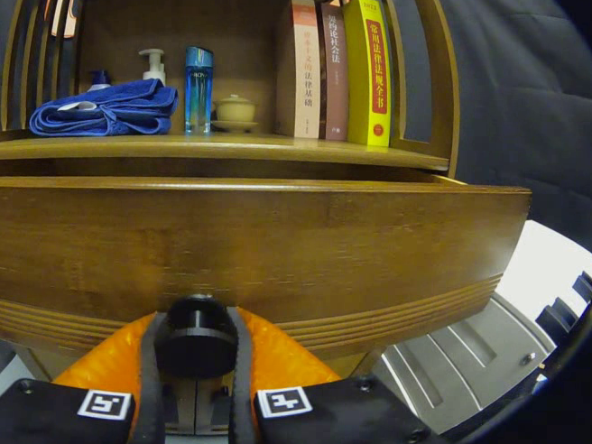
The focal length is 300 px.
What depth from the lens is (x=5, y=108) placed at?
21.0cm

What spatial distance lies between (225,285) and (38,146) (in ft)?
0.733

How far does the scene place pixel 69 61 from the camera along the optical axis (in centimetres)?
35.7

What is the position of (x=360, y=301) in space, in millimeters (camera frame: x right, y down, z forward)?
(45, 59, 185)

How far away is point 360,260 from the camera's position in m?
0.172

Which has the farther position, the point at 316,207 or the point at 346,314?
the point at 346,314

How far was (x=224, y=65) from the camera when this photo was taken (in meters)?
0.505

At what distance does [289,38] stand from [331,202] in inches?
16.63

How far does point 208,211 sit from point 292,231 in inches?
1.75

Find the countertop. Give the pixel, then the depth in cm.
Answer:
(204, 148), 22.6 cm

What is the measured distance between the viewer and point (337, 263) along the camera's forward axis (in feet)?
0.550

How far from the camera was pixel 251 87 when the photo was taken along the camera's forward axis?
0.541m

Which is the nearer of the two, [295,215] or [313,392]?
[313,392]

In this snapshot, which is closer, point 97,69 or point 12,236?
point 12,236

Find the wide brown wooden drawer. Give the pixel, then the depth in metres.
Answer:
(199, 245), 0.138 metres

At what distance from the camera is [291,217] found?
14.7cm

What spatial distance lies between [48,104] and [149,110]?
0.483 ft

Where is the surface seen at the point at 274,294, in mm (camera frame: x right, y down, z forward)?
(-10, 47, 163)

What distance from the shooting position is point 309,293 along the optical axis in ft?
0.560

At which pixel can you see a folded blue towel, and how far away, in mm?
(106,108), 259 mm
